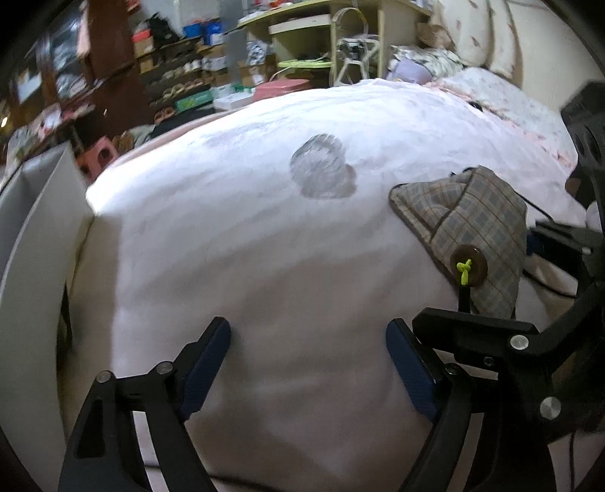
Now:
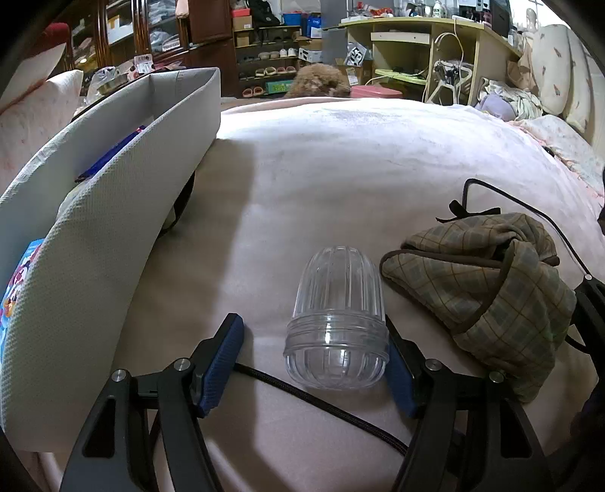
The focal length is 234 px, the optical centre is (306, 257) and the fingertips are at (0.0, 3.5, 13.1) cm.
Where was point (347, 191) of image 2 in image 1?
[214, 258]
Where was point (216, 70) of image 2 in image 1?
[63, 152]
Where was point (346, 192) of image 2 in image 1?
[213, 260]
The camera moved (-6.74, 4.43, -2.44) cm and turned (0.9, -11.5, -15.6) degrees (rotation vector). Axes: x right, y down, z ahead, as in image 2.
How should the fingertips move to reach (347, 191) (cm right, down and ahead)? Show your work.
In image 1: (214, 258)
Lens distortion: too large to triangulate
Estimated depth ≈ 17.3 cm
Right of the camera ≈ 3.2 cm
Down from the camera ≈ -5.1 cm
Offset = (right, down, depth) − fingertips = (3.2, -5.1, 17.3) − (0.0, 3.5, 13.1) = (3.2, -8.6, 4.2) cm
Would the fingertips close on that exact spot? no
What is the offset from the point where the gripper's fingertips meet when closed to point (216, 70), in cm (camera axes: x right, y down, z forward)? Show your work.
In image 1: (63, 152)
Lens distortion: too large to triangulate
Estimated depth ≈ 16.7 cm
Right of the camera ≈ -9.1 cm
Down from the camera ≈ -19.0 cm
Offset = (right, down, depth) − fingertips = (-9.1, -19.0, 16.7) − (0.0, 3.5, 13.1) = (-9.1, -22.5, 3.6) cm
Would the fingertips close on that exact spot? no
